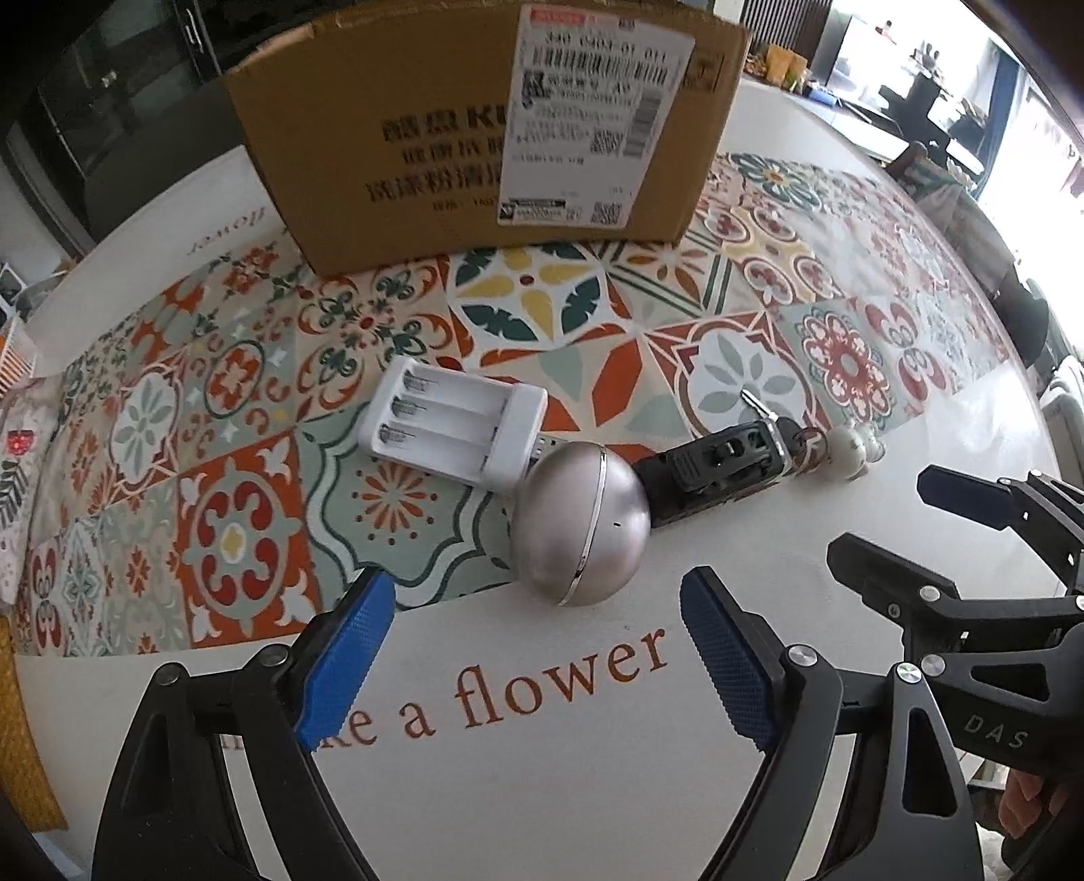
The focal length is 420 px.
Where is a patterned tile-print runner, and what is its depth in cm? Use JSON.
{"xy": [224, 434], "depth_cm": 18.7}
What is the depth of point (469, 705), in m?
0.150
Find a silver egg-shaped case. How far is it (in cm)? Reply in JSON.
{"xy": [581, 522], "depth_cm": 14.6}
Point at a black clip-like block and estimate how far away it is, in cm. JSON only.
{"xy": [722, 466], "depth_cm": 13.5}
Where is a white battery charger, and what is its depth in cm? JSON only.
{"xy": [456, 424], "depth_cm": 18.2}
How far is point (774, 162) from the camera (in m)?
0.297
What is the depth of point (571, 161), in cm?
16.9
